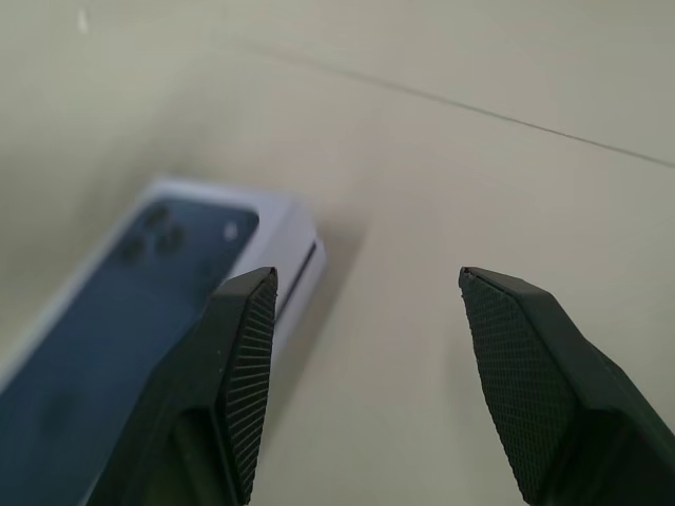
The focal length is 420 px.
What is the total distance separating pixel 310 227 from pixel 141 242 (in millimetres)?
75

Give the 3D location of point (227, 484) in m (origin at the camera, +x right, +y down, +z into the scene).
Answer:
(-0.016, 0.036, 0.064)

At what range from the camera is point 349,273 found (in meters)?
0.195

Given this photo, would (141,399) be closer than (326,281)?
Yes

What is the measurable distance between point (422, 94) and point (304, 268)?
143mm

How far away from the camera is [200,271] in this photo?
16.8 cm

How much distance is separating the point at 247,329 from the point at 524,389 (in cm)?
4.8

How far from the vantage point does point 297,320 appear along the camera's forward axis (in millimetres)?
186

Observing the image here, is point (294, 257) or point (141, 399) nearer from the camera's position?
point (141, 399)

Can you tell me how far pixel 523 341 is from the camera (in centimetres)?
7.0

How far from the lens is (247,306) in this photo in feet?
0.244

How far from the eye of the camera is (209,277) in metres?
0.165

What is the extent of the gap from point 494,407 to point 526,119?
202 millimetres

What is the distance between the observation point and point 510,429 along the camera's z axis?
0.075m

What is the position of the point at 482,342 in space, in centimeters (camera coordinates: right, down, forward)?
(3.2, 1.9, 8.9)

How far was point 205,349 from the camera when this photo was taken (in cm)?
6.5

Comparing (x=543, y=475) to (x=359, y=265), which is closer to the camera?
(x=543, y=475)

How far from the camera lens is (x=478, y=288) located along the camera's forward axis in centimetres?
9.2

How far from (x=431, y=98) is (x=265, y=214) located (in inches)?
5.66

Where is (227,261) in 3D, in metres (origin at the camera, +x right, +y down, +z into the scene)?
(-0.042, 0.004, 0.166)

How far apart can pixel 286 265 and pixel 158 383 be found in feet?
0.378

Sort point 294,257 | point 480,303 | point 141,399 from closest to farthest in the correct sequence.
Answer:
1. point 141,399
2. point 480,303
3. point 294,257

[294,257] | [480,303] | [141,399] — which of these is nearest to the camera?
[141,399]
